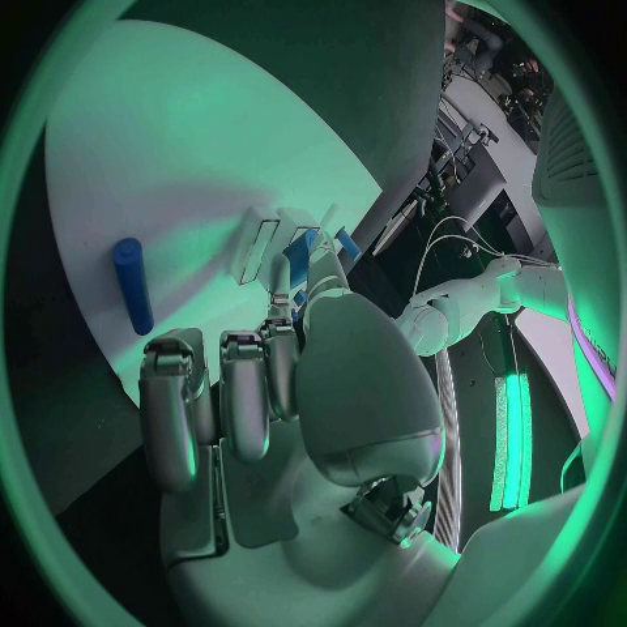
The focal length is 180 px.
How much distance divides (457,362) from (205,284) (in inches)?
131.33

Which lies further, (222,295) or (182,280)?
(222,295)

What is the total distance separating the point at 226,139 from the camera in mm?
64

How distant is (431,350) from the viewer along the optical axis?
0.299 meters

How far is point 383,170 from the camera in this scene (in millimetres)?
230

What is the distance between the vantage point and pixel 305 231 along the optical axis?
14.2 cm

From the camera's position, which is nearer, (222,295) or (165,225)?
(165,225)

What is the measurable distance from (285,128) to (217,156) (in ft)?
0.140

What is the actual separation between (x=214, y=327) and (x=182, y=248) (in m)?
0.107

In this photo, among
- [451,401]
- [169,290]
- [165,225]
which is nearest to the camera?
[165,225]

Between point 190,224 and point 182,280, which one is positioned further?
point 182,280

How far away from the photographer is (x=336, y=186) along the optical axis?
6.59 inches

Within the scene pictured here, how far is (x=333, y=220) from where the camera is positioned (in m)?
0.210

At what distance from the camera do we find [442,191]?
0.560 m

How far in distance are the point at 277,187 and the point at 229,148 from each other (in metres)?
0.049

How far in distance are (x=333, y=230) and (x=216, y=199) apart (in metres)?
0.179

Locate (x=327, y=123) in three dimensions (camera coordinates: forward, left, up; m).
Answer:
(0.098, -0.013, 0.109)

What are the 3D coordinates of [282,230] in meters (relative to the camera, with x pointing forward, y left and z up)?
(0.134, 0.020, 0.053)

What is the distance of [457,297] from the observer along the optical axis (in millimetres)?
303

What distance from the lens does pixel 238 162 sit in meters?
0.078

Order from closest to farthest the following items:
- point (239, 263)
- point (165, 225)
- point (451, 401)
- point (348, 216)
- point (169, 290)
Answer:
point (165, 225) → point (169, 290) → point (239, 263) → point (348, 216) → point (451, 401)

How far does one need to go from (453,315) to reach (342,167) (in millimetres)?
333

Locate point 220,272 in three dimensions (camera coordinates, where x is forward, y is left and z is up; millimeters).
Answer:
(130, 71, 26)
